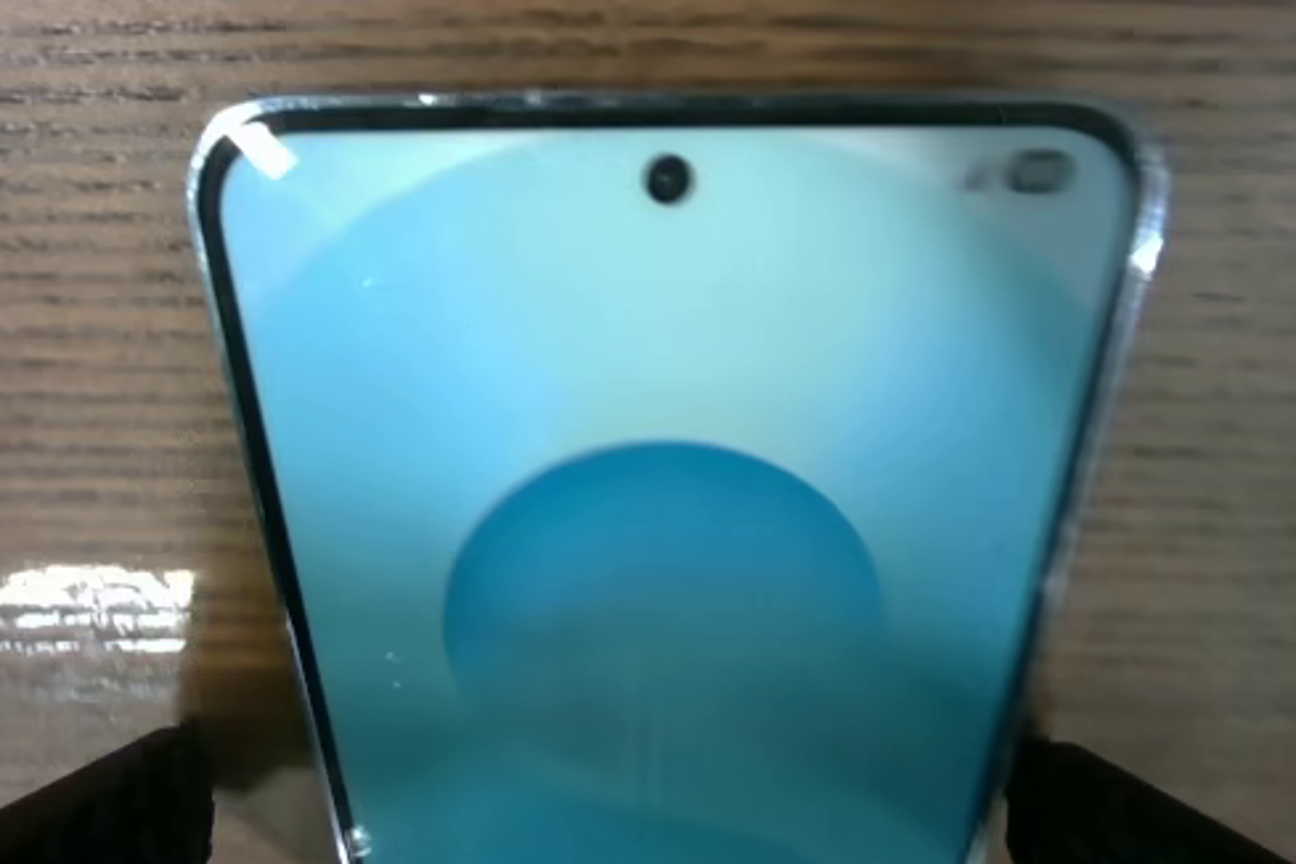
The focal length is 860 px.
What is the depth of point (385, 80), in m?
0.066
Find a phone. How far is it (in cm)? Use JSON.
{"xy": [669, 348], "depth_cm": 6.8}
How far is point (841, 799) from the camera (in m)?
0.090
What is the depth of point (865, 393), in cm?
6.9
